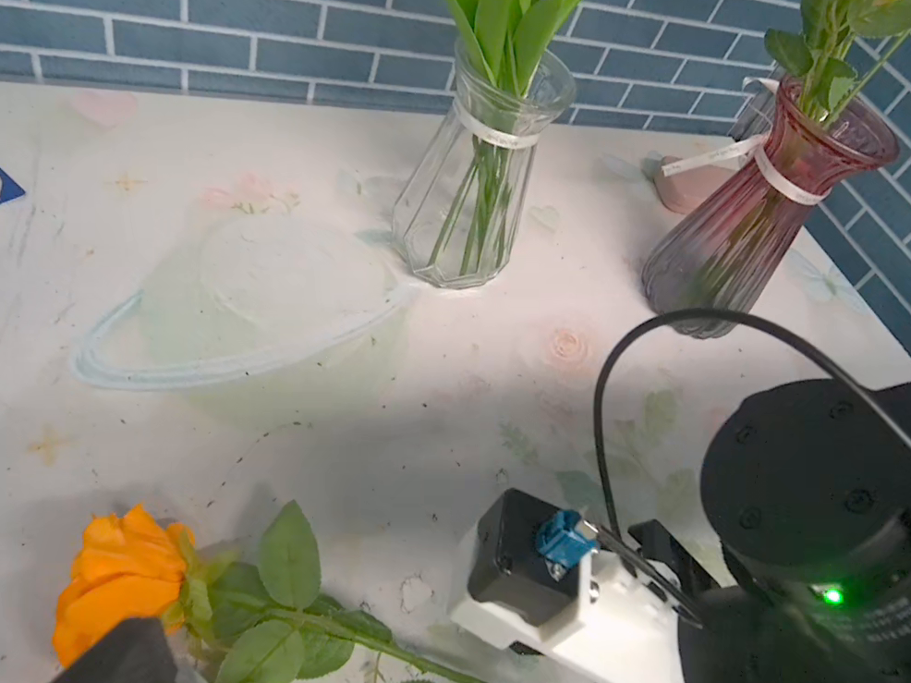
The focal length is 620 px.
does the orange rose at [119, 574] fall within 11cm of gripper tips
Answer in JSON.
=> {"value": false}
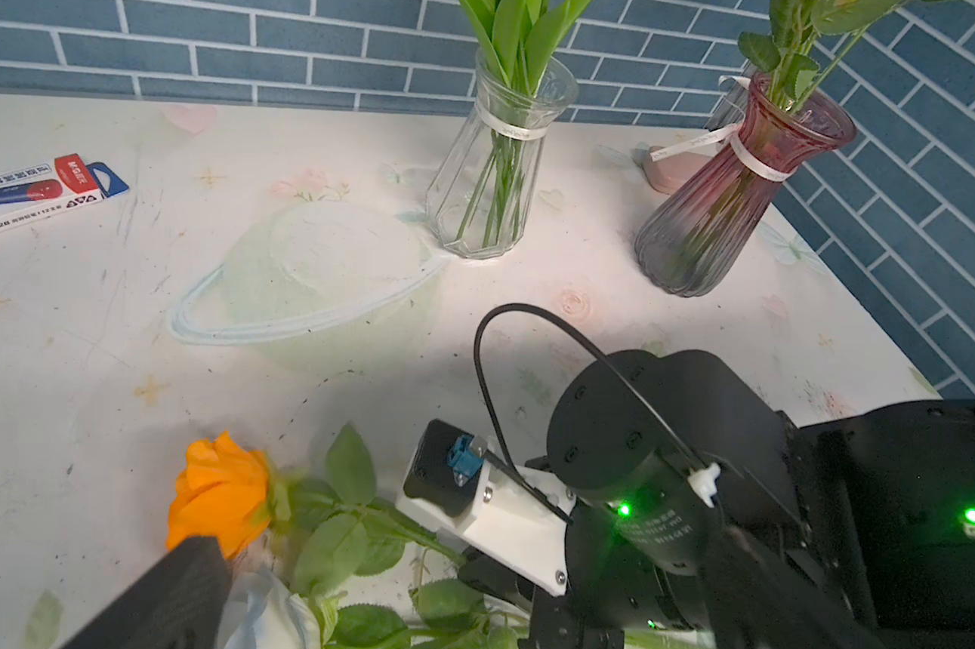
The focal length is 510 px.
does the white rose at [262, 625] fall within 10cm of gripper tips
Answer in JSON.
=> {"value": false}
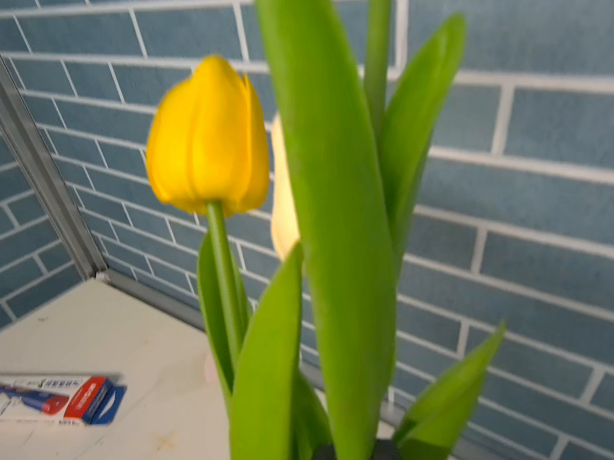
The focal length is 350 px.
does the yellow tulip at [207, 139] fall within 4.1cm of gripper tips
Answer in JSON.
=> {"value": false}
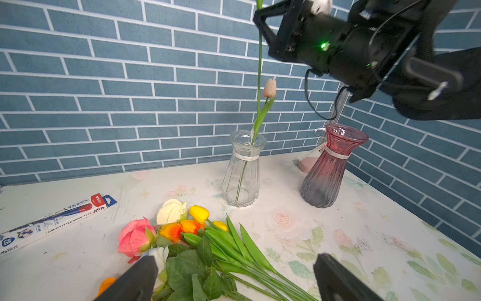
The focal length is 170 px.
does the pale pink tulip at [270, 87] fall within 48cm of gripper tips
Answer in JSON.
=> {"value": true}
